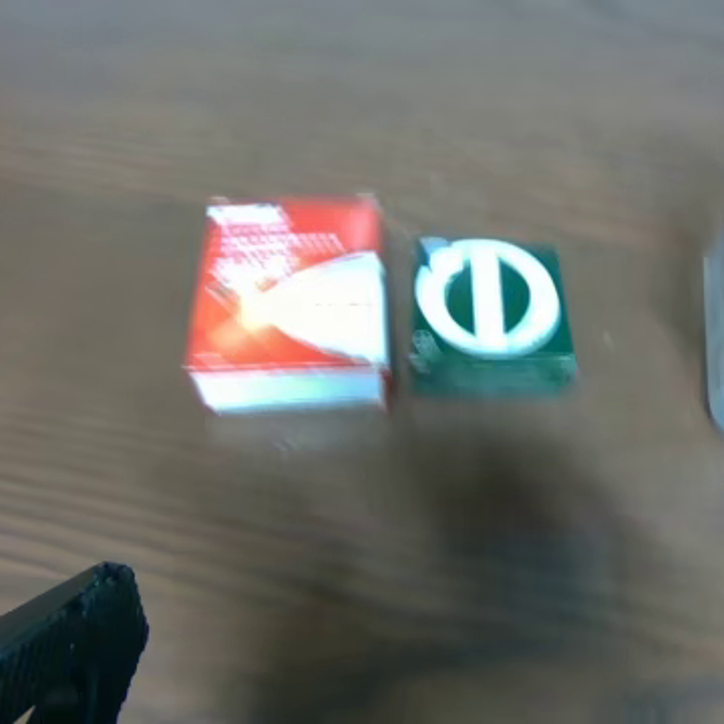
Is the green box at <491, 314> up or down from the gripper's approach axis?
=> down
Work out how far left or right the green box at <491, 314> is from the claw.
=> 2.2cm right
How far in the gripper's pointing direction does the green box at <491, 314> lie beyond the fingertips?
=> 16.6cm
